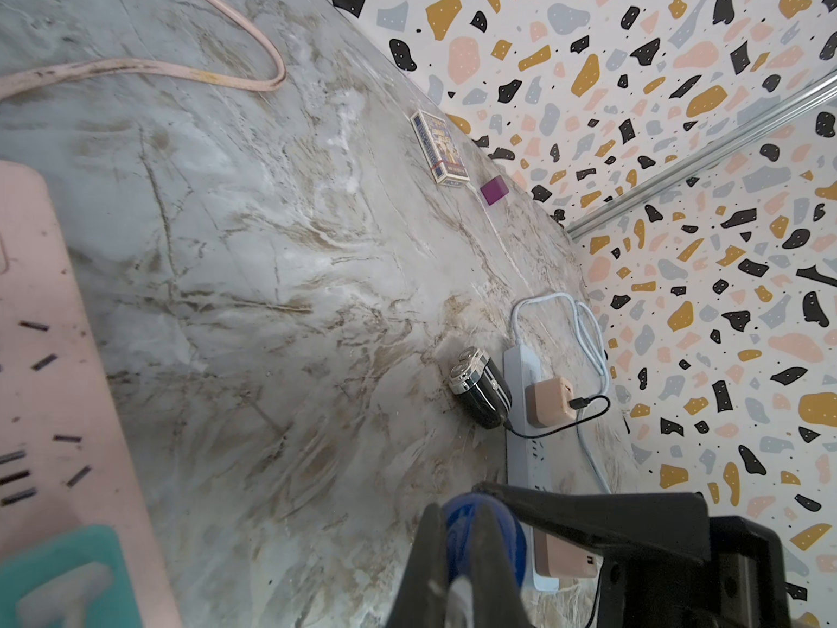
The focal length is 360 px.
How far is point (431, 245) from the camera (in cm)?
40.8
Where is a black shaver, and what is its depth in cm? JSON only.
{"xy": [478, 385], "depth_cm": 33.6}
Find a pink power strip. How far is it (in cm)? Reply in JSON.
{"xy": [40, 475], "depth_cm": 12.5}
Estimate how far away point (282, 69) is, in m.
0.309
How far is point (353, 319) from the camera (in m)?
0.288
